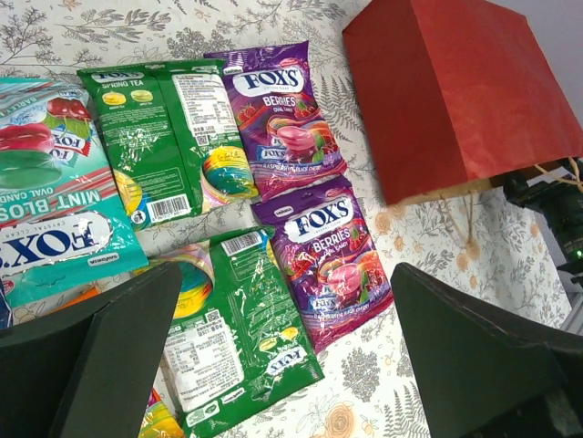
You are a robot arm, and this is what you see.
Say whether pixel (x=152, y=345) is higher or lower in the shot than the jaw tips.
Pixel (x=152, y=345) is lower in the shot.
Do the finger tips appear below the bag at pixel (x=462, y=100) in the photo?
Yes.
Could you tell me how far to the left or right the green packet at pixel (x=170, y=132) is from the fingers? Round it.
Roughly 11 centimetres left for the green packet at pixel (x=170, y=132).
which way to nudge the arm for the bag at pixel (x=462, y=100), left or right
Right, that's it.
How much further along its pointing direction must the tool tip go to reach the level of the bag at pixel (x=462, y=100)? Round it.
Around 30 centimetres forward.
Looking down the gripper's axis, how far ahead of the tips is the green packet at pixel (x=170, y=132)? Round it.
Around 19 centimetres forward.
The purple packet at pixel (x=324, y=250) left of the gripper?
No
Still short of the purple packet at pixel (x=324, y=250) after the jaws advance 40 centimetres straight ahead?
No
